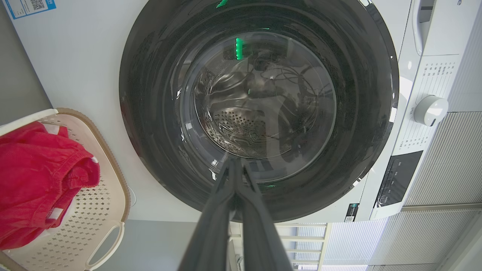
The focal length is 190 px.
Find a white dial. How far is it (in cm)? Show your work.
Location: (430, 110)
Endpoints: (425, 125), (435, 95)
Size in pixels = √((435 - 425)² + (125 - 95)²) = 32 px
Physical size ≈ 5.5 cm
Depth = focal length · physical size / size in pixels = 190 · 5.5 / 32 = 32.7 cm
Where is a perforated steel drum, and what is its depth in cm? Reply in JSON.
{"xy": [241, 124], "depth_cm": 37.8}
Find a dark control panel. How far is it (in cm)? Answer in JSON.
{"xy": [399, 177], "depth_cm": 37.7}
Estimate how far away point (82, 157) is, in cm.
28.9
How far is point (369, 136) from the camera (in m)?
0.308
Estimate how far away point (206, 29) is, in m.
0.270
